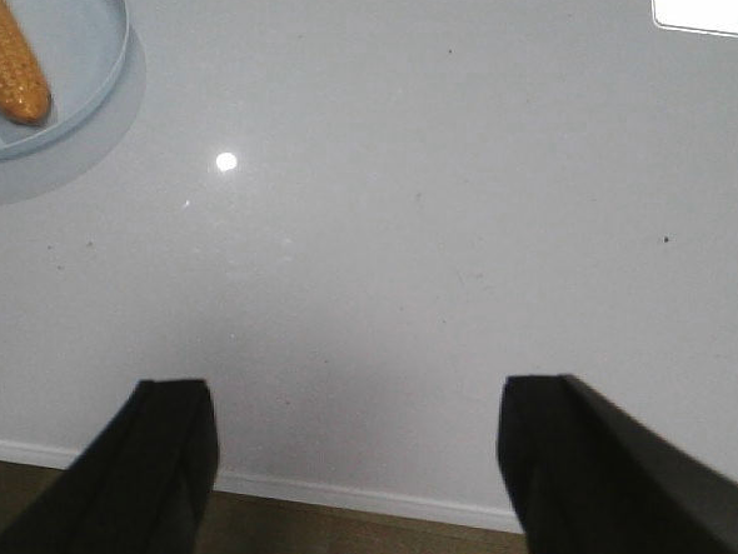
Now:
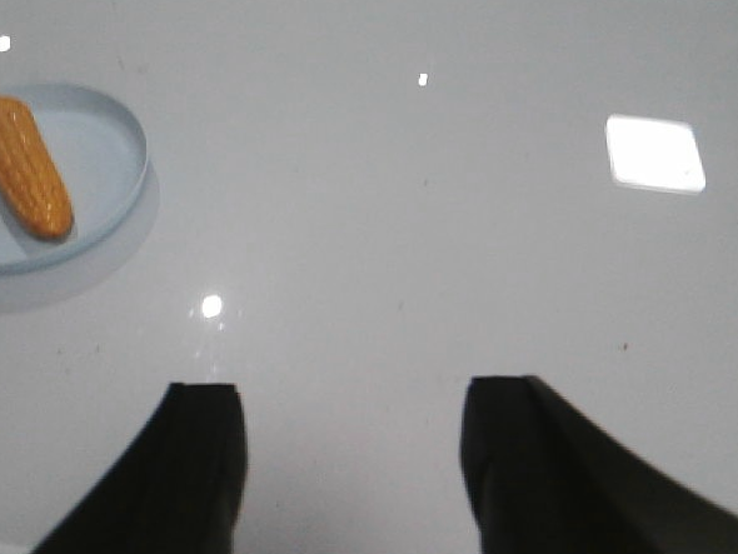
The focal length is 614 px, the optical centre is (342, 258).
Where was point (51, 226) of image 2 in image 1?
[26, 110]
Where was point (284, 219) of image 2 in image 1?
[286, 95]
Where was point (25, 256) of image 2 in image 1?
[3, 143]
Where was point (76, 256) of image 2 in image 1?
[59, 142]
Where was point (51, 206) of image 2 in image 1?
[23, 88]
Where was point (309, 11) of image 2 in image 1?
out of view
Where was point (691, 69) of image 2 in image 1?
out of view
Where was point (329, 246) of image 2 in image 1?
[336, 127]
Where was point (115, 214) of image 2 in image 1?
[97, 93]
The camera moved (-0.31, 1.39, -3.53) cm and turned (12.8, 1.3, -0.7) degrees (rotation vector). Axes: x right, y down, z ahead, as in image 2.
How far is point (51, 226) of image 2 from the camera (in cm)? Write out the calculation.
Match in image 1: (26, 110)
Lens distortion: small
With the camera's turn undone = (26, 110) rotated by (-12.8, -1.3, 0.7) degrees = (19, 245)
Disparity in x = 19 - 51 = -32 px
Pixels from centre = 19 - 342 = -323 px
Depth = (focal length · move right - pixels from centre · move ahead) / disparity = (614 · (-0.31) - (-323) · (-3.53)) / (-32) = (-190.34 - 1140.19) / (-32) = -1330.53 / (-32) = 41.6 cm
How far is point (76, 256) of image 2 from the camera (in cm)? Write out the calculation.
Match in image 1: (59, 142)
Lens distortion: small
With the camera's turn undone = (59, 142) rotated by (-12.8, -1.3, 0.7) degrees = (48, 277)
Disparity in x = 48 - 76 = -28 px
Pixels from centre = 48 - 342 = -294 px
Depth = (focal length · move right - pixels from centre · move ahead) / disparity = (614 · (-0.31) - (-294) · (-3.53)) / (-28) = (-190.34 - 1037.82) / (-28) = -1228.16 / (-28) = 43.9 cm
